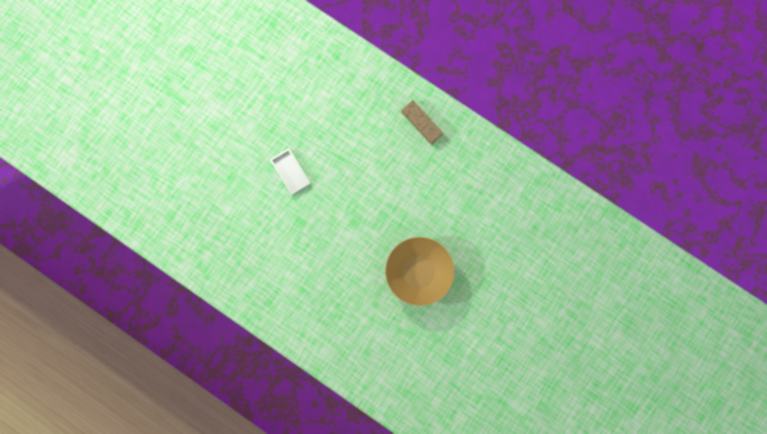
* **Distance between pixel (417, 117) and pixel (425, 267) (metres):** 0.241 metres
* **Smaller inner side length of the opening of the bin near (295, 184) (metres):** 0.031 metres
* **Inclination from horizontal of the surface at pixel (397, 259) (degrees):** 49 degrees
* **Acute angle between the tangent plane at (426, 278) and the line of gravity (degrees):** 89 degrees
